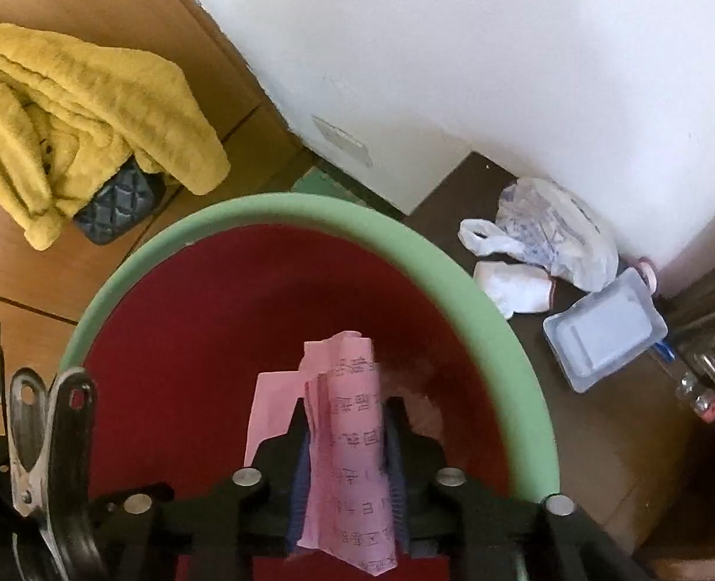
(1) Determine the distance from the white plastic bag seen at (548, 238) to the crumpled white wad seen at (515, 285).
Solution: Approx. 5.9 cm
(2) Estimate the distance between the camera and the white plastic bag seen at (548, 238).
Solution: Approx. 28.5 cm
(3) Estimate the distance between the camera and the folded pink printed paper seen at (348, 426).
Solution: Approx. 10.8 cm
